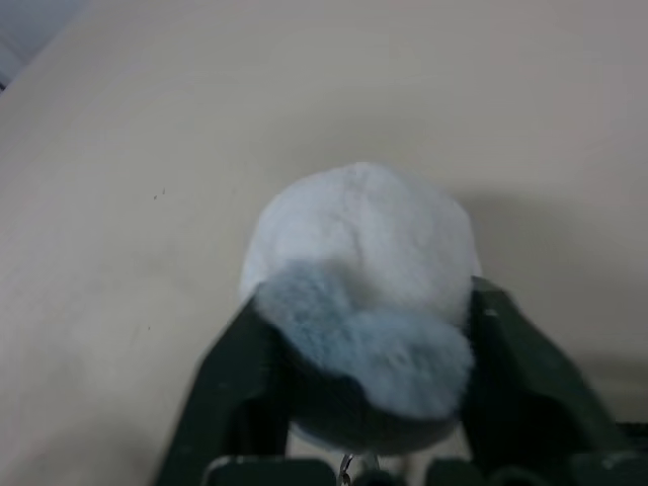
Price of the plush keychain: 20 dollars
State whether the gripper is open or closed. Partly open, around a plush item
What is the distance between the camera and the spot at (504, 313)? 7.0 centimetres
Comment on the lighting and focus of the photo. Dim and slightly blurry
How far does the spot at (316, 257) sit from the spot at (462, 389)? 3.3 centimetres
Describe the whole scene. A soft, round plush item, white on one side with fluffy blue-grey trim, sits between two dark gripper fingers. A small metal chain or ring is visible at the bottom, near the gripper. The background is a plain, pale surface with a few tiny dark specks.
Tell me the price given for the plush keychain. The plush keychain's price is 20 dollars.
